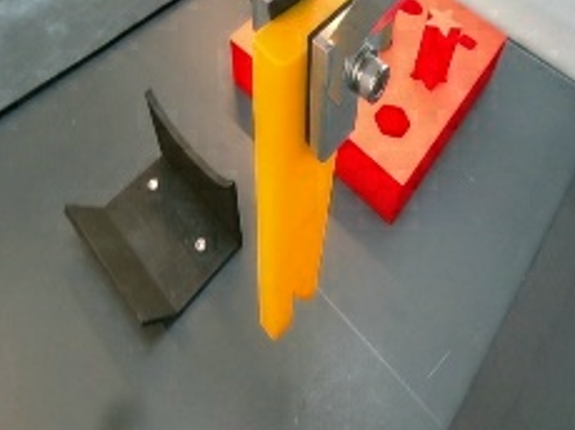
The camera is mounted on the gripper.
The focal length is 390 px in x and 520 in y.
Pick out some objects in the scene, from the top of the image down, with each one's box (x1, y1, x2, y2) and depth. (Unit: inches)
red shape sorter block: [230, 20, 255, 95]; 16.9 in
black plastic bracket: [65, 92, 242, 325]; 14.7 in

